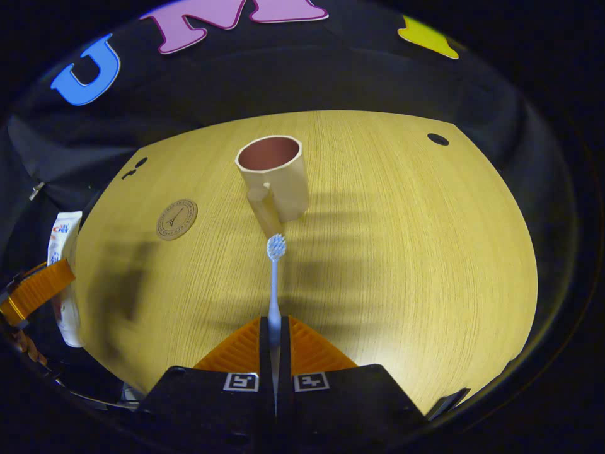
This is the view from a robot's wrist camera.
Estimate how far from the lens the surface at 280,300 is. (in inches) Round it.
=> 8 inches
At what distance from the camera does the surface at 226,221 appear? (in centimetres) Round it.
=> 29 centimetres
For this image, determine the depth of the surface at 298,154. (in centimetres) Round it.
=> 20 centimetres
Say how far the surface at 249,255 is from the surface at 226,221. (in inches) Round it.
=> 3 inches
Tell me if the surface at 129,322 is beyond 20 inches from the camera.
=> no
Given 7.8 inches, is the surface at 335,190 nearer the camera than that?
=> no
